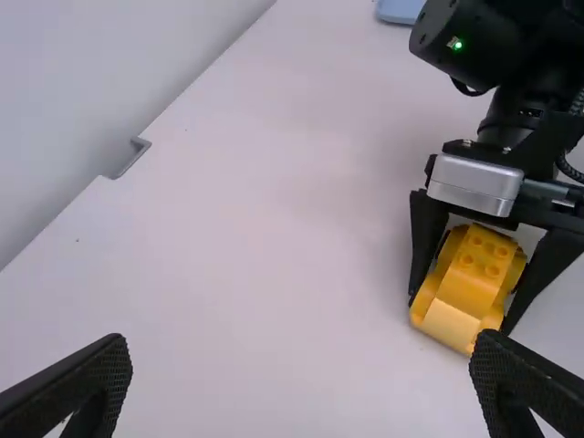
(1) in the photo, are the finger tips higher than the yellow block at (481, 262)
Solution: No.
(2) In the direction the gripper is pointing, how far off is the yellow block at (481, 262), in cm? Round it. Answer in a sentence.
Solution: To be level with the yellow block at (481, 262), the gripper must still advance 12 cm.
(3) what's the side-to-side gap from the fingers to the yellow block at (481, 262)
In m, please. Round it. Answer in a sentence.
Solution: The lateral move that lines the hand up with the yellow block at (481, 262) is 0.12 m to the right.
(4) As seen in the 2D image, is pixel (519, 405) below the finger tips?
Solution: Yes.
